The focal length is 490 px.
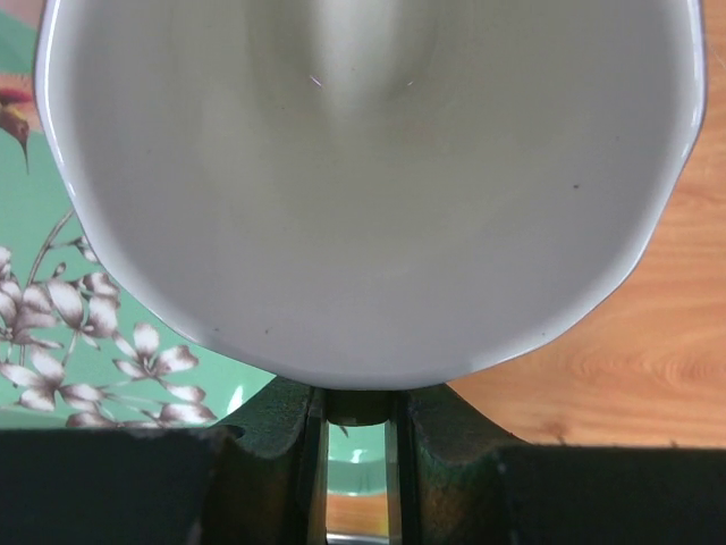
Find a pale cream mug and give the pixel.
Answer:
(364,193)

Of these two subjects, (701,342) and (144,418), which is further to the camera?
(144,418)

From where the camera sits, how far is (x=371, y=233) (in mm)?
96

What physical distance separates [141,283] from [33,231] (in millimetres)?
213

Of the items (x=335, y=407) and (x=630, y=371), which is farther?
(x=630, y=371)

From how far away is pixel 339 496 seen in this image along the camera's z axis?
32.7 cm

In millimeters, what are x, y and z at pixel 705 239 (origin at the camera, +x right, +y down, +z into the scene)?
(155, -15, 219)

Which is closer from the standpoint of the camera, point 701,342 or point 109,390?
point 701,342

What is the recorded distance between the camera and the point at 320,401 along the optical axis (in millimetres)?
91

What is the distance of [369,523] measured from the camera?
0.338m

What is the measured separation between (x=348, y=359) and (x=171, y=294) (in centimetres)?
3.2

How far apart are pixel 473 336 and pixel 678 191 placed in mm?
179

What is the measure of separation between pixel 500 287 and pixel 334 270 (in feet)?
0.100

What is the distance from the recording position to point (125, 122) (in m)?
0.077

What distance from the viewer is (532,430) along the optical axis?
283mm

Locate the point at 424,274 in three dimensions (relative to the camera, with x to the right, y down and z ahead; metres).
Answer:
(0.011, 0.000, 0.091)

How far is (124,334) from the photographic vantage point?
273 millimetres

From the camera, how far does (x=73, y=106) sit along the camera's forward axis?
7.0cm
